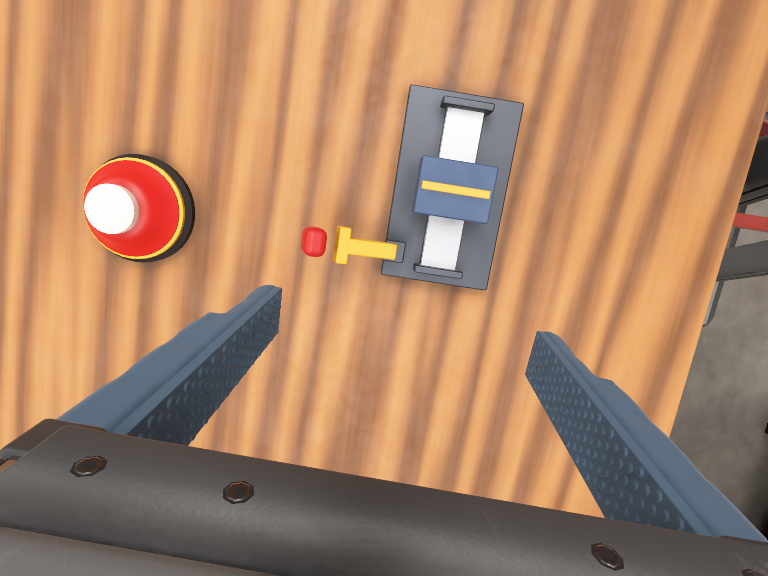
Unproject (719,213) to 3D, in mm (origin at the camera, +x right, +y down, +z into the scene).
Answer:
(372, -83, 470)

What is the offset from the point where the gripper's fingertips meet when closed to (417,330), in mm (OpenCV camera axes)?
(29, 28, 286)

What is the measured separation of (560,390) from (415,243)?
31.2cm

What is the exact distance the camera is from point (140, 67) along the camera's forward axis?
1.452 feet

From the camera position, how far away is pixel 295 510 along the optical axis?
0.065 metres

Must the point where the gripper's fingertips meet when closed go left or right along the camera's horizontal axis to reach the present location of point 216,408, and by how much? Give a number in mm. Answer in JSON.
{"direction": "left", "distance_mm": 66}

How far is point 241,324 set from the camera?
0.510 feet

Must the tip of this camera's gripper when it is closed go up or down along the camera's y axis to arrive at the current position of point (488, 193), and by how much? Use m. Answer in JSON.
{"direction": "up", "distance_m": 0.114}

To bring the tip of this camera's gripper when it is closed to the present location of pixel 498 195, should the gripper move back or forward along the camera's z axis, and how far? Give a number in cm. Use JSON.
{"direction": "forward", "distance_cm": 24.6}

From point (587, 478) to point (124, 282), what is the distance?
50.4cm

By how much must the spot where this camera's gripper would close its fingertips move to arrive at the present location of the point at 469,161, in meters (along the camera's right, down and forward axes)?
(0.078, -0.152, 0.231)

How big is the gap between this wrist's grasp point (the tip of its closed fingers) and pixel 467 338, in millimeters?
303

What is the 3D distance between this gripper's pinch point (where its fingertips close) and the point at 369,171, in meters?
0.295

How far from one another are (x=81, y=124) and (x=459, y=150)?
0.402 m

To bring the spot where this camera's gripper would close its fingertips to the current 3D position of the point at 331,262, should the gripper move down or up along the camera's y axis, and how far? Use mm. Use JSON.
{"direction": "up", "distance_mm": 50}

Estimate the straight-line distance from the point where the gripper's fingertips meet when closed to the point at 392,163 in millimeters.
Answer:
297

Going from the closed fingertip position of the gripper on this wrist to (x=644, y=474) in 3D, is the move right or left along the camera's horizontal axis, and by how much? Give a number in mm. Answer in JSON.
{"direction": "right", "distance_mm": 57}

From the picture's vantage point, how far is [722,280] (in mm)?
1090

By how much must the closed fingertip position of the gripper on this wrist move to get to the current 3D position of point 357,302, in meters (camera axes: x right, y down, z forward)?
(-0.041, -0.005, 0.280)

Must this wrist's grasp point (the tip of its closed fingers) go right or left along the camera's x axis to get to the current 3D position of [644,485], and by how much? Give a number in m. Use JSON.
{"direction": "right", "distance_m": 0.056}
